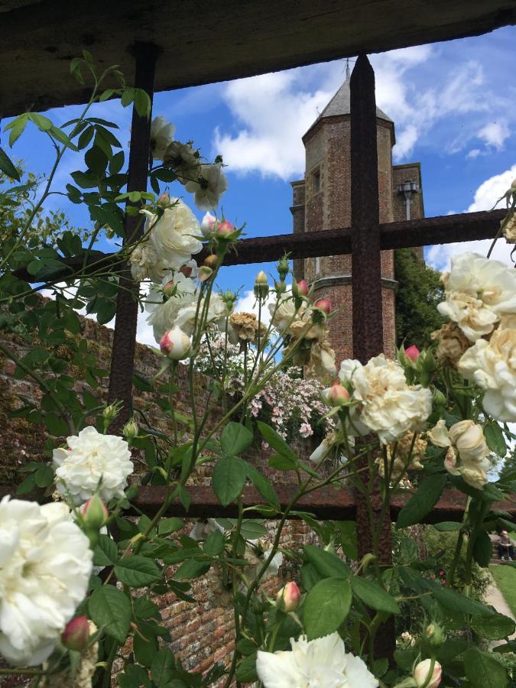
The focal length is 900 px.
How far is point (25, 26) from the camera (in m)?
0.934
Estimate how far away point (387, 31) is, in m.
0.930
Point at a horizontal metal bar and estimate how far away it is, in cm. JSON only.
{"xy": [328, 241], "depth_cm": 91.9}
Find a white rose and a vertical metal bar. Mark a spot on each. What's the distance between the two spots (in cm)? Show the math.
White rose: at (385, 398), depth ≈ 85.2 cm
Vertical metal bar: at (368, 302), depth ≈ 90.7 cm
Offset in the image plane ≈ 9.4 cm
Depth offset = 90.7 - 85.2 = 5.5 cm
Straight-line distance = sqrt(offset in the image plane^2 + depth offset^2) = sqrt(9.4^2 + 5.5^2) = 10.9 cm
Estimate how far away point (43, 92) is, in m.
0.971
